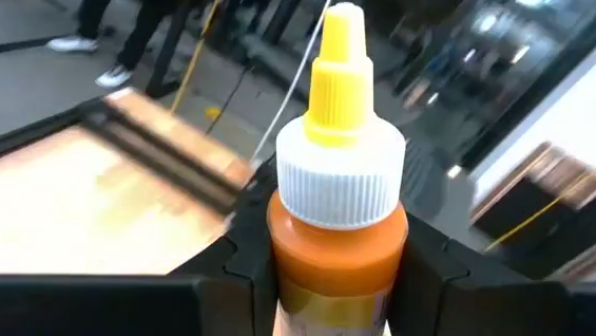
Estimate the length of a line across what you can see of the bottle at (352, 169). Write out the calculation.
Physical size: about 2.7 cm
Opposite edges: (277, 169), (401, 169)
Apparent size = 401 - 277 = 124 px
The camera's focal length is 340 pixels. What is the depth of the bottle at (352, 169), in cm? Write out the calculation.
Depth = focal length * physical size / apparent size = 340 * 2.7 / 124 = 7.4 cm
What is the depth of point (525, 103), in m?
2.991
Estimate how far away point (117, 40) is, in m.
2.553
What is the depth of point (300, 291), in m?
0.079
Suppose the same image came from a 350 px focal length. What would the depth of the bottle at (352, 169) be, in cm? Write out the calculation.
Depth = focal length * physical size / apparent size = 350 * 2.7 / 124 = 7.6 cm
